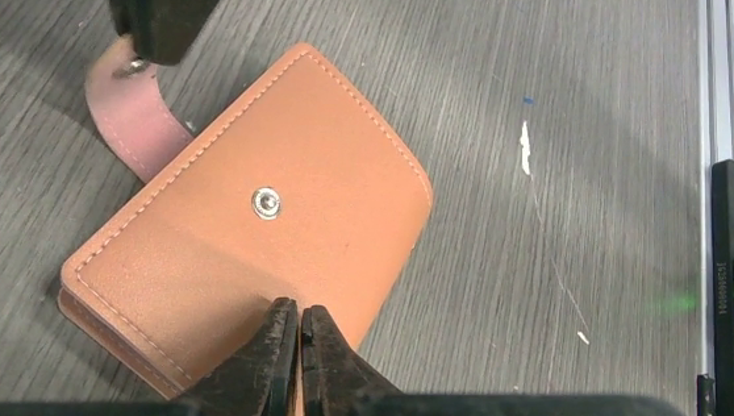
The surface at <517, 252> lies at a distance from the surface at <666, 188> of about 155 millimetres.
The surface at <676, 267> lies at a distance from the surface at <84, 173> of about 316 millimetres.
The surface at <12, 332> lies at a distance from the surface at <346, 124> of about 109 millimetres.
In camera coordinates, the surface at <84, 173> has a depth of 147 millimetres.
The surface at <12, 332> lies at roughly 125 millimetres from the camera.
